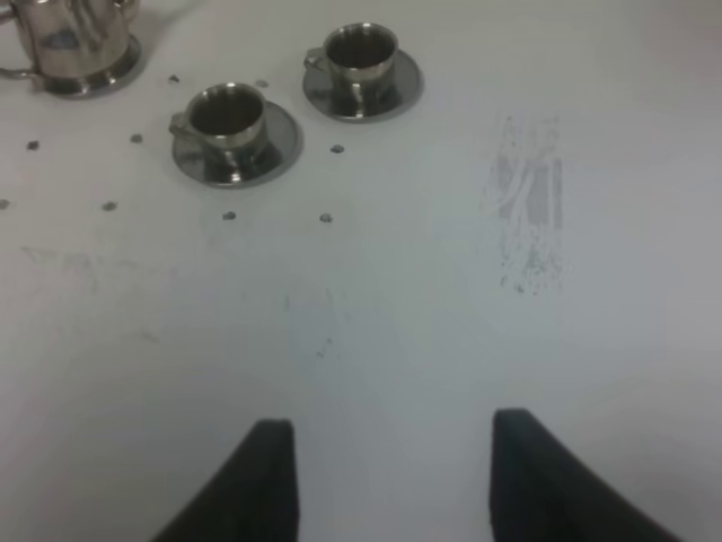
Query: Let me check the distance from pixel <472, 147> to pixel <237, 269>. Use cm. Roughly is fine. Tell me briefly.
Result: Close to 20 centimetres.
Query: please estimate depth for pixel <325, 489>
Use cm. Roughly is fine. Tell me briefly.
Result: Close to 37 centimetres.
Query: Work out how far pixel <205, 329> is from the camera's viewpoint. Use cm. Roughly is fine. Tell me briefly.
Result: Roughly 43 centimetres.
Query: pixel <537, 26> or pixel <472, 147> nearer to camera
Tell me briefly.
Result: Pixel <472, 147> is nearer.
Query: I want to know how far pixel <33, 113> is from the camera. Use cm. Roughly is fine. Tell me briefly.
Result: Maybe 58 centimetres.
